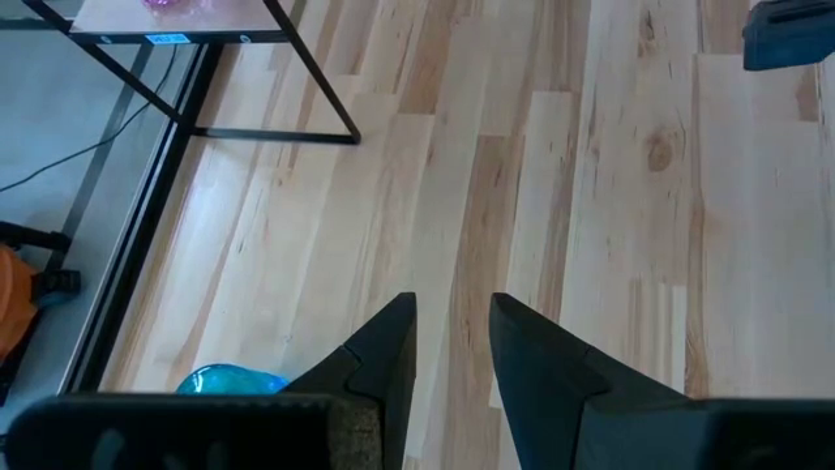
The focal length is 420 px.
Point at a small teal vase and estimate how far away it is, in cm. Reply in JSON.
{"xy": [218, 379], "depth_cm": 29.1}
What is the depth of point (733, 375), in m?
0.29
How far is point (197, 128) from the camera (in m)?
0.47
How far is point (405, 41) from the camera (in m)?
0.44
